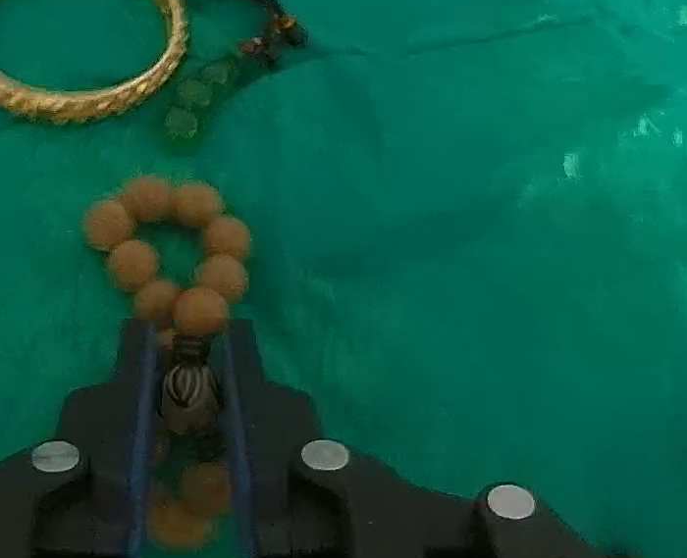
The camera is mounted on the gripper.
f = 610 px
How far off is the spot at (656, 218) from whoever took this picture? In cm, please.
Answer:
21.0 cm.
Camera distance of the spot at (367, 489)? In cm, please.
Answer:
7.9 cm.
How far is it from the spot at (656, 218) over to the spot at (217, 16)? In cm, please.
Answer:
17.5 cm.
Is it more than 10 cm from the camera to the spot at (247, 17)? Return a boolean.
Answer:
True
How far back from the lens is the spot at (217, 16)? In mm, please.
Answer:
171 mm.
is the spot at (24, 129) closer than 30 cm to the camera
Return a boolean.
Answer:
True
